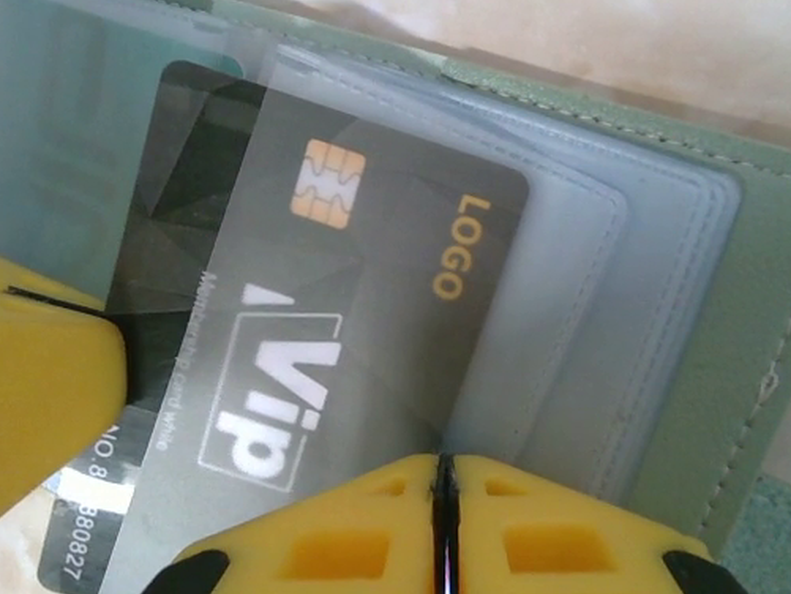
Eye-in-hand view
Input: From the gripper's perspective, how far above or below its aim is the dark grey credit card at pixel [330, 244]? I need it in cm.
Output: 3.4 up
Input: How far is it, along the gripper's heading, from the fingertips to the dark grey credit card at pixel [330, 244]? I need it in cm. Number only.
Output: 1.2
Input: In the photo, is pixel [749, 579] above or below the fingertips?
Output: below
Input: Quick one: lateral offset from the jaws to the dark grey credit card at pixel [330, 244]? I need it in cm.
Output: 1.7 left
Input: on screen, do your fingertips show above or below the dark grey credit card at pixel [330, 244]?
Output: below
